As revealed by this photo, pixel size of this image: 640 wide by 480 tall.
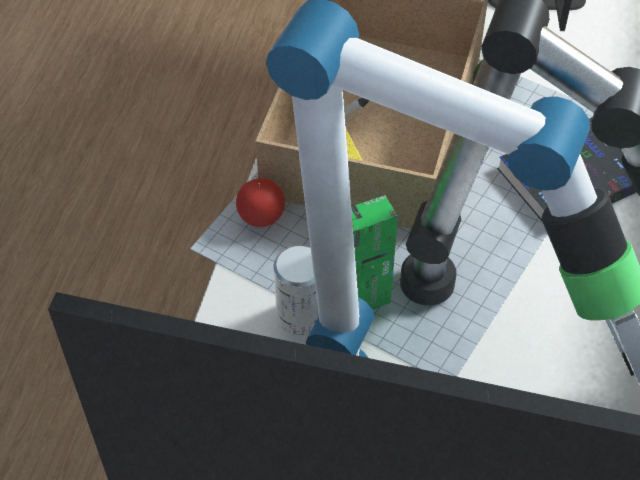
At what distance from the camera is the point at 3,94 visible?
303.3cm

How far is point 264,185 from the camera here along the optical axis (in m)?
1.600

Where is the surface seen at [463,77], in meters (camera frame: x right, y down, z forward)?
(0.212, -0.240, 1.653)

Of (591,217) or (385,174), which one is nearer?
(591,217)

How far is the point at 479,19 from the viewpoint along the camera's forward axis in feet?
5.675

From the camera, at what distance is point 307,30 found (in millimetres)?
1000

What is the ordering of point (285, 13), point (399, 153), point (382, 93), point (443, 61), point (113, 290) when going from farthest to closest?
point (285, 13), point (113, 290), point (443, 61), point (399, 153), point (382, 93)

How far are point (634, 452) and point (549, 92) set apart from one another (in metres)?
0.928

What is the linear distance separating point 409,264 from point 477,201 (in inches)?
7.18

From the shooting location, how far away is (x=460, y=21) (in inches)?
70.64

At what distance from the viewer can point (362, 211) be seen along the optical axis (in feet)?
4.611

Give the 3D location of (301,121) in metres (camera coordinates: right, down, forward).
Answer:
(-0.018, -0.114, 1.078)

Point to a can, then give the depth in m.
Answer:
(295, 290), 1.434 m

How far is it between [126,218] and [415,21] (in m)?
1.181

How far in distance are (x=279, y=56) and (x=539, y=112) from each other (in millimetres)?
269

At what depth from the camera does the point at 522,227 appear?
163.4 centimetres

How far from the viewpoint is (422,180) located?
1.543m
